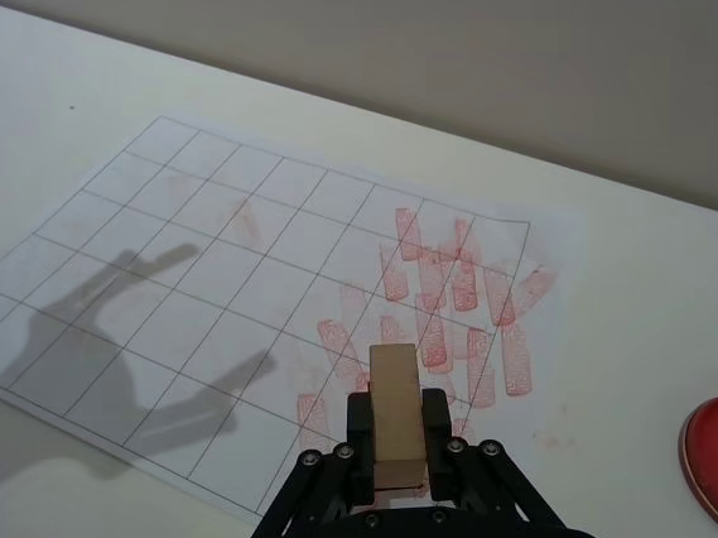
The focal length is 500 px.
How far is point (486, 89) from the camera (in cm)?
32.6
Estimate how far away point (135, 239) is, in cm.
28.4
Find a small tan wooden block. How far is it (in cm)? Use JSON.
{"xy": [400, 455], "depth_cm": 15.4}
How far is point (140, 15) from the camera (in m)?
0.390
